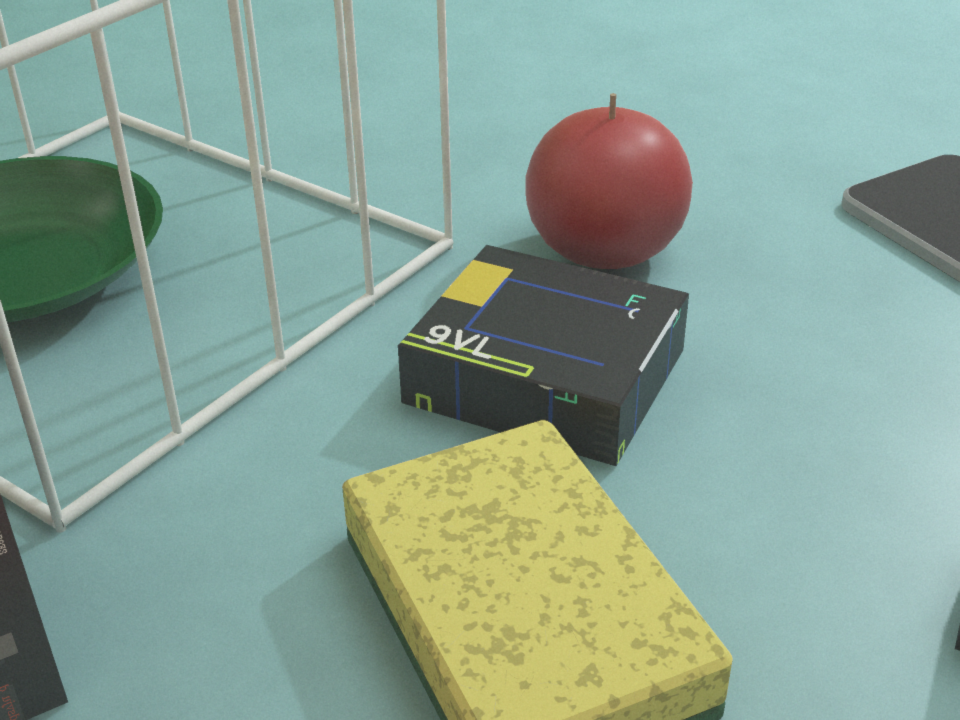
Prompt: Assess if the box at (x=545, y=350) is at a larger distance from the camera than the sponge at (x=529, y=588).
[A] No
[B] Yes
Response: [B] Yes

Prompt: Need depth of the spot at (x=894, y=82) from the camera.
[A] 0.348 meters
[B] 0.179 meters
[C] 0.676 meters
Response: [C] 0.676 meters

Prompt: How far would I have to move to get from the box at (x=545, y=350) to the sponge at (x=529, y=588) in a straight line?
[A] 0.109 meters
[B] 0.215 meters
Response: [A] 0.109 meters

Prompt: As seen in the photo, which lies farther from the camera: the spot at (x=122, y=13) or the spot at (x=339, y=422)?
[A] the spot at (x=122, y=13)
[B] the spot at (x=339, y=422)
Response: [B] the spot at (x=339, y=422)

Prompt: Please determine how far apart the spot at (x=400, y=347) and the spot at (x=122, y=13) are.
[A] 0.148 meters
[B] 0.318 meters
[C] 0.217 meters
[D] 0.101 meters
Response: [A] 0.148 meters

